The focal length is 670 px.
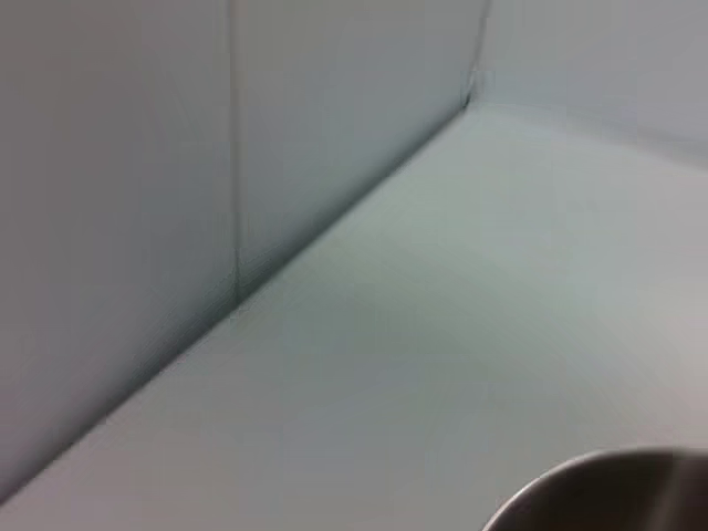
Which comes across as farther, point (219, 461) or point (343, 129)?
point (343, 129)

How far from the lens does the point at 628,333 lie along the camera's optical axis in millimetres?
456

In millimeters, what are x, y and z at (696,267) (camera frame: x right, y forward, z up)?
(267, 519, 1)

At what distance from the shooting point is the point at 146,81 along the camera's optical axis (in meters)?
0.327

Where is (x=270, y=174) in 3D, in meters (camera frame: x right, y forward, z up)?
(-0.051, 0.457, 0.064)

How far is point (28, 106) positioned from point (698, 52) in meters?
0.585

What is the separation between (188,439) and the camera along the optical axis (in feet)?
1.205

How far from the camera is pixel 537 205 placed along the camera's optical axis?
575 millimetres

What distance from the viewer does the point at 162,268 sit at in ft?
1.286

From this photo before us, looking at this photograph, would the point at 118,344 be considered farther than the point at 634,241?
No

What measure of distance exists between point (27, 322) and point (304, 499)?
0.160 metres

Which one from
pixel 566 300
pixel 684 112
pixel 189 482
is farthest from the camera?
pixel 684 112

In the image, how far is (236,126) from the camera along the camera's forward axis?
40.3 centimetres

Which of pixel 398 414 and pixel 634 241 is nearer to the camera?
pixel 398 414

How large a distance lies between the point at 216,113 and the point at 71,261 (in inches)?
4.57

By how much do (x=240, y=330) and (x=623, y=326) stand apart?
25.7 cm

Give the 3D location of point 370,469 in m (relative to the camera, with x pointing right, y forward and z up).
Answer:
(0.013, 0.358, -0.107)

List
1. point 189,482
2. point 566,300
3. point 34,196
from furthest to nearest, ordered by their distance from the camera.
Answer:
point 566,300
point 189,482
point 34,196

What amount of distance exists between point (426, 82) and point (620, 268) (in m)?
0.250

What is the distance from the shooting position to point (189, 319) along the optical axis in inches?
17.20

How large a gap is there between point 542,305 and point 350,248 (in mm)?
146

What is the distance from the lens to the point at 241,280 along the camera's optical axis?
18.65 inches

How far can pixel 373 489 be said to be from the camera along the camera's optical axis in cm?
34.9
